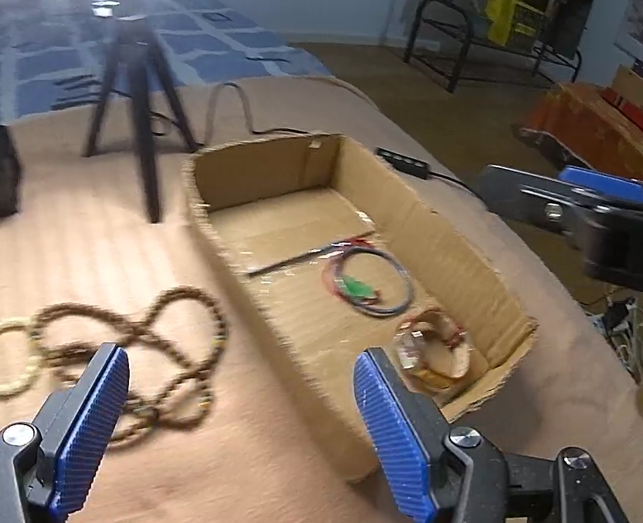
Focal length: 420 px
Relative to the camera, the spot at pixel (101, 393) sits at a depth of 0.09 m.
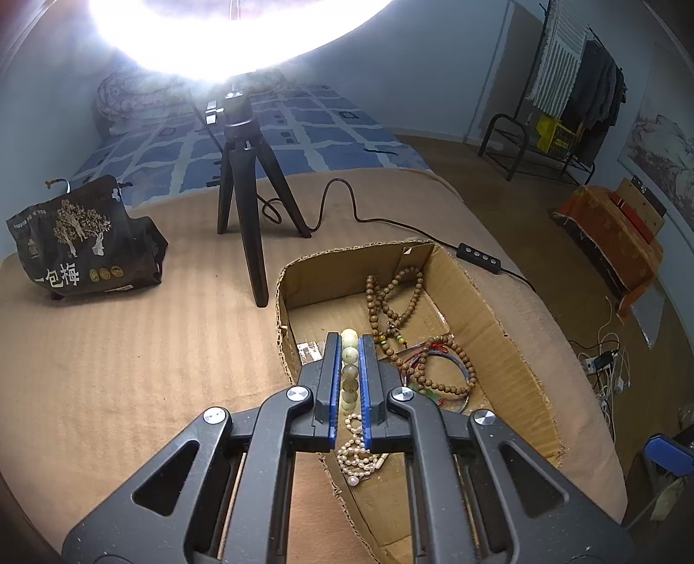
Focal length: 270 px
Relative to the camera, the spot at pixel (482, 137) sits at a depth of 1.75 m.
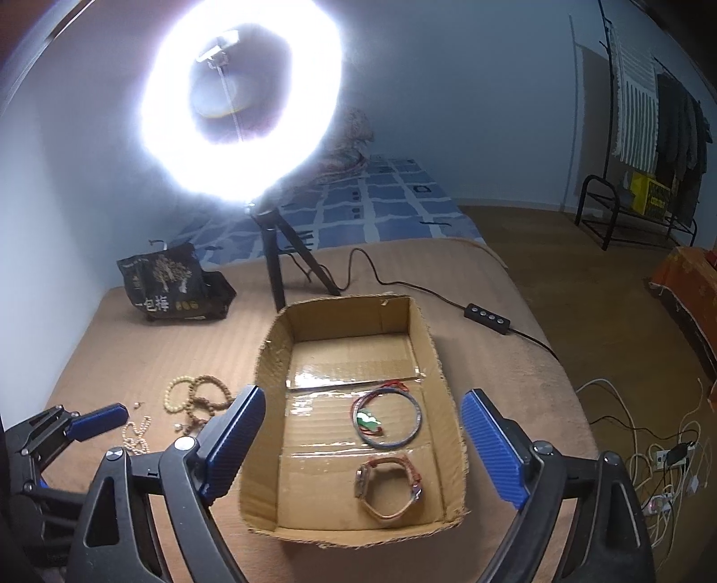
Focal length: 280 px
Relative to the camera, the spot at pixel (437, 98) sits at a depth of 1.15 m.
